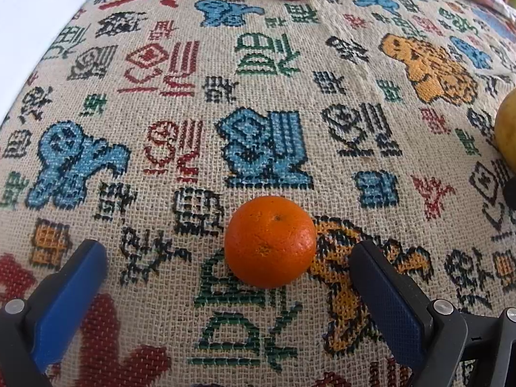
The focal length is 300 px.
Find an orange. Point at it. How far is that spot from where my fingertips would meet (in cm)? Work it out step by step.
Where the fingertips would meet: pixel (224, 237), depth: about 13.1 cm
Orange: pixel (270, 241), depth: about 9.1 cm
Ahead = object depth - fingertip depth = 9.1 - 13.1 = -4.0 cm
Right of the fingertips: about 1.5 cm
Down from the fingertips: about -0.9 cm
Straight-line distance = sqrt(ahead^2 + right^2 + down^2) = sqrt((-4.0)^2 + 1.5^2 + (-0.9)^2) = 4.4 cm
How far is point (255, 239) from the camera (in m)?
0.09
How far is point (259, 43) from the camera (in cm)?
20.1
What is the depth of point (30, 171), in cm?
13.7
